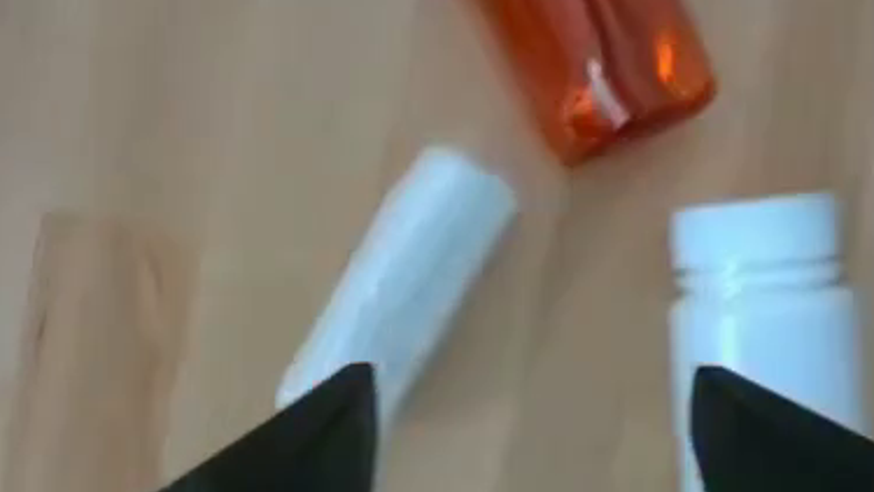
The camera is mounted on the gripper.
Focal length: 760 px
In this photo, which way should my eyes move to go from the capped vial at column 767, row 343 to the slim vial at column 404, row 271, left or right?

left

To push the capped vial at column 767, row 343 off the farther of the photo's left and right edges, which side of it do I poke, left or right?

right

